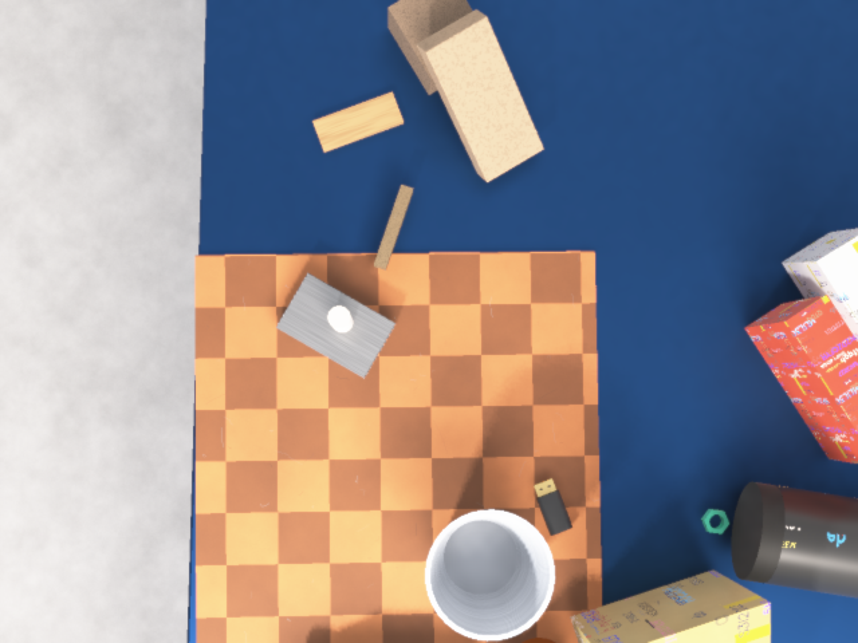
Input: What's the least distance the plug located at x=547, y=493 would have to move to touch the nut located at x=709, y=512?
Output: 9.4 centimeters
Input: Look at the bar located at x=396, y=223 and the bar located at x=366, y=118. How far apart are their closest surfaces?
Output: 4.5 centimeters
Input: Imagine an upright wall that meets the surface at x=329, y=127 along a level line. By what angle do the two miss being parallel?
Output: 90°
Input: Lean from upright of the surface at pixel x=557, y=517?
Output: 90°
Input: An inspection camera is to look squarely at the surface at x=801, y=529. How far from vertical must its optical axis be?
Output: 15°
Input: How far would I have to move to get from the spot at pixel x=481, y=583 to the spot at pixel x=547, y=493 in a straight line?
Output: 7.9 centimeters
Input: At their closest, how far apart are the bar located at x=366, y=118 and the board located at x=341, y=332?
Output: 9.0 centimeters
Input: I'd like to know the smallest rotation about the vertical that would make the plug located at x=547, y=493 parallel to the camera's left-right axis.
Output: 69°
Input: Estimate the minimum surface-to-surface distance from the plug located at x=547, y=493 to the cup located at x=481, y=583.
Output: 2.2 centimeters
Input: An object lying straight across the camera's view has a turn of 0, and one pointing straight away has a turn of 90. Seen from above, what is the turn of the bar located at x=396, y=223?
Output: 71°
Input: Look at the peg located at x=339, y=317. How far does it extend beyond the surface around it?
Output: 5.9 centimeters
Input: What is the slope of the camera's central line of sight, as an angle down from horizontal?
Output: 86°
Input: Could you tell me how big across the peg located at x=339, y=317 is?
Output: 1.5 centimeters
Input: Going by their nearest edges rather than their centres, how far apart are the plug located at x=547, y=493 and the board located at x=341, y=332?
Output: 14.3 centimeters
